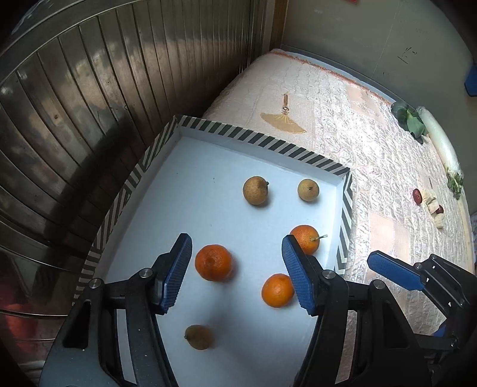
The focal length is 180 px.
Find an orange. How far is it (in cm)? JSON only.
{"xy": [213, 263], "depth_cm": 14.2}
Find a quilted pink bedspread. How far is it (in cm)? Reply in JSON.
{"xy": [388, 149], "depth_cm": 25.7}
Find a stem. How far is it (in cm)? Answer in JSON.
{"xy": [319, 238], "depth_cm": 15.6}
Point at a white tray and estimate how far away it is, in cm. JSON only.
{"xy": [206, 125], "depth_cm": 20.6}
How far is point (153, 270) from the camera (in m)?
0.077
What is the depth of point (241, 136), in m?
0.205
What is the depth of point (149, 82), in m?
0.181
